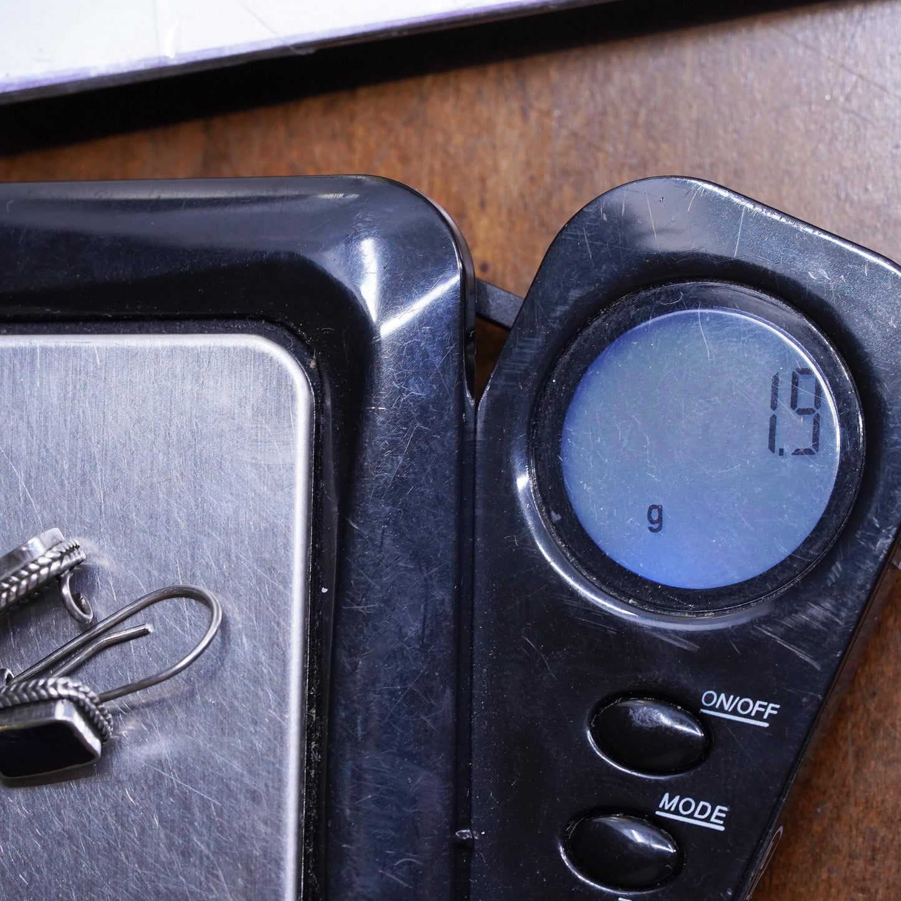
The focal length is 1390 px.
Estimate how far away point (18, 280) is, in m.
0.127
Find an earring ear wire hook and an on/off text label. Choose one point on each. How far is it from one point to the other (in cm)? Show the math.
Earring ear wire hook: at (111, 639), depth ≈ 11.7 cm
On/off text label: at (738, 708), depth ≈ 11.4 cm
Difference in the image plane ≈ 5.2 cm
Depth difference = 11.7 - 11.4 = 0.3 cm
Distance = √(difference in the image plane² + depth difference²) = √(5.2² + 0.3²) = 5.2 cm
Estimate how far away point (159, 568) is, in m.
0.118
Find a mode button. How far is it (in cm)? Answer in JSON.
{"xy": [621, 850], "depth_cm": 11.4}
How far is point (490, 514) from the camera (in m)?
0.123
